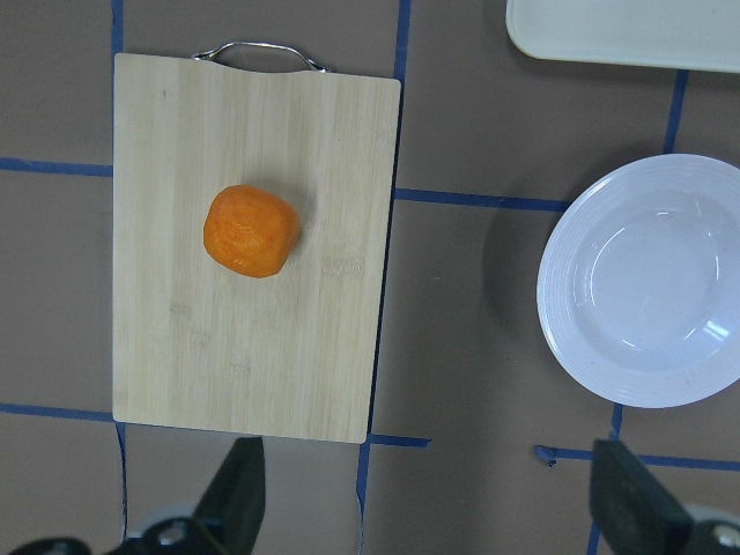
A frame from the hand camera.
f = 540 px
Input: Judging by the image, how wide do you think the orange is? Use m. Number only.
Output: 0.072
